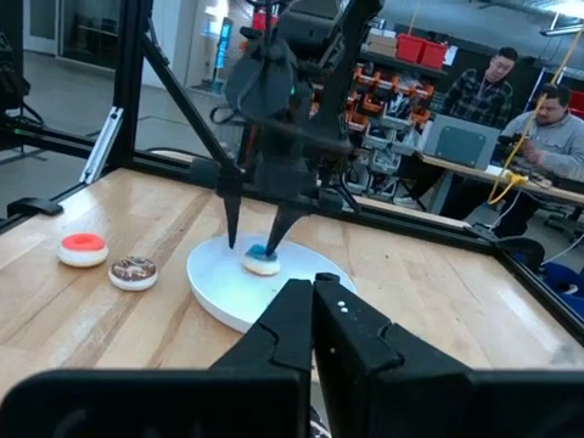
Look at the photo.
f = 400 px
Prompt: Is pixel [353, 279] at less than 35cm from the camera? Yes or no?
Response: no

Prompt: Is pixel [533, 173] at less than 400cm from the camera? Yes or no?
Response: yes

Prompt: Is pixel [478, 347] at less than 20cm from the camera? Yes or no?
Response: no

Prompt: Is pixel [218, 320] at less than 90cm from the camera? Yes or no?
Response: yes

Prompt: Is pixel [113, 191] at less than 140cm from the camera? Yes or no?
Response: yes

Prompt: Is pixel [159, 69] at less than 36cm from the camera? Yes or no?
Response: no

